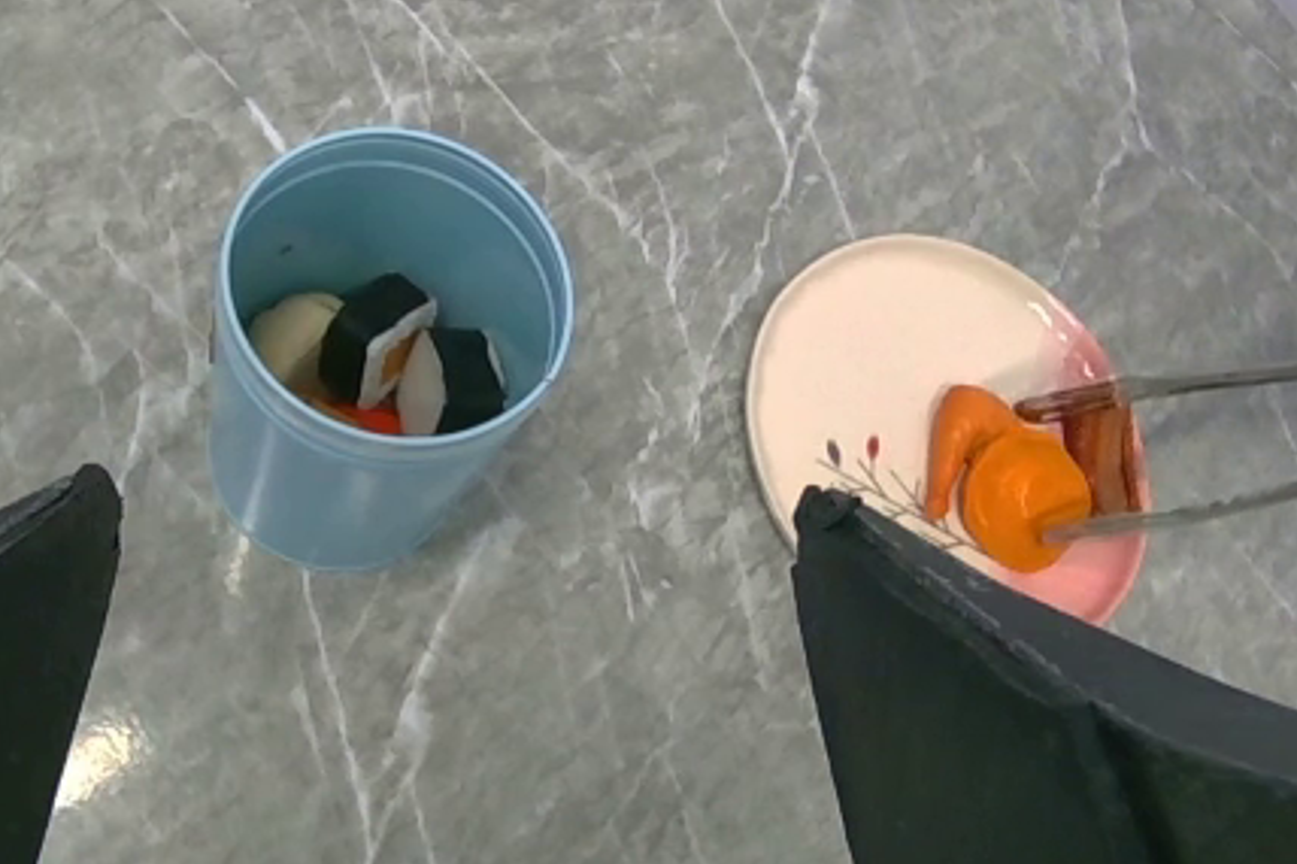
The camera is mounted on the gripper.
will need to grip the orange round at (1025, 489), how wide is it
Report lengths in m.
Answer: Close to 0.055 m.
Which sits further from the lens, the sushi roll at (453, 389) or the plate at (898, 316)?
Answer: The plate is more distant.
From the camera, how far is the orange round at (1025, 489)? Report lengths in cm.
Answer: I'd say 51.7 cm.
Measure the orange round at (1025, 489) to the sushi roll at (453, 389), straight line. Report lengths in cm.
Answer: 27.1 cm
